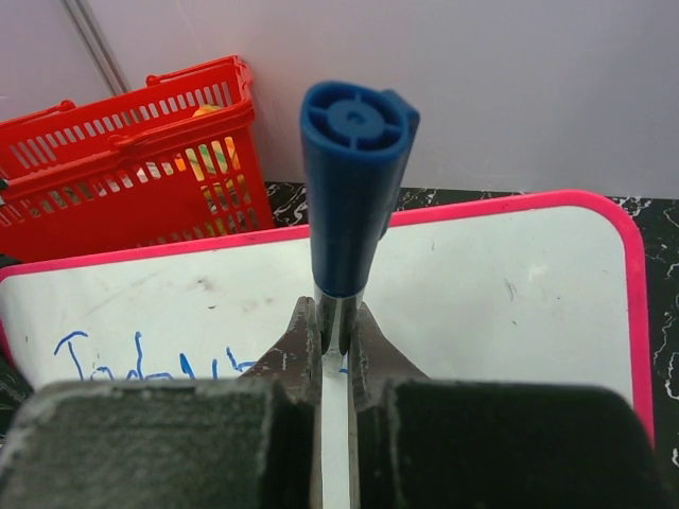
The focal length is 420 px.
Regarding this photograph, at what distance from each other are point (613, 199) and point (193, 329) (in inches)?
23.44

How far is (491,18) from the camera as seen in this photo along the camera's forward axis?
0.51 meters

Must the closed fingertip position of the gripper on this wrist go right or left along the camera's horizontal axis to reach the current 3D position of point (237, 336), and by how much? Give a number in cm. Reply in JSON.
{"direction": "left", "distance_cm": 5.3}

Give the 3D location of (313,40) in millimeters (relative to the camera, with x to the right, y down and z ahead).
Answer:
(-45, -327, 619)

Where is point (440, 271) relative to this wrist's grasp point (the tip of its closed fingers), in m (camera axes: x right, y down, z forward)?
(0.044, -0.014, 0.032)

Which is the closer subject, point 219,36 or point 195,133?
point 195,133

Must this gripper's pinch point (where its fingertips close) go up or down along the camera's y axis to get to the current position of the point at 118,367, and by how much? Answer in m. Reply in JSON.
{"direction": "down", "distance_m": 0.044}

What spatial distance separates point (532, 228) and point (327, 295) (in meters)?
0.11

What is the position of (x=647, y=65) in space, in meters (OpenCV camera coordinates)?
(0.350, -0.223, 0.473)

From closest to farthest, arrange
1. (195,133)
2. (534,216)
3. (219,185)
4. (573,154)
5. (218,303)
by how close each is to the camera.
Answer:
1. (534,216)
2. (218,303)
3. (195,133)
4. (219,185)
5. (573,154)

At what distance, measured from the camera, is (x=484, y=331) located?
0.585 ft

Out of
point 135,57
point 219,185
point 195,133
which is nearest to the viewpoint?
point 195,133

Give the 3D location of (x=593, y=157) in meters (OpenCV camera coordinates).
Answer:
(0.341, -0.139, 0.563)

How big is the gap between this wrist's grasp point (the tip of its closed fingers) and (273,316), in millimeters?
65

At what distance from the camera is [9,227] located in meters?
0.47

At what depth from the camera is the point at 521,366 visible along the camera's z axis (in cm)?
17.4

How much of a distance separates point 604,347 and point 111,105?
0.76m

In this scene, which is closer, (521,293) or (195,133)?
(521,293)

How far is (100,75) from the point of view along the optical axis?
0.81m

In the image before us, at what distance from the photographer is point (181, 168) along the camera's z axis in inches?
19.47

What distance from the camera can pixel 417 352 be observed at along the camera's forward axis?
0.19 metres

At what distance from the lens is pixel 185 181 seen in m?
0.49

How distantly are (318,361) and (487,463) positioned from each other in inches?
2.91

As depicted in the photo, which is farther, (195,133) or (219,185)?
(219,185)

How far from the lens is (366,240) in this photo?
64 millimetres

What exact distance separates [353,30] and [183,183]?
32.5cm

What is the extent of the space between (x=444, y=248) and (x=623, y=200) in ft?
1.73
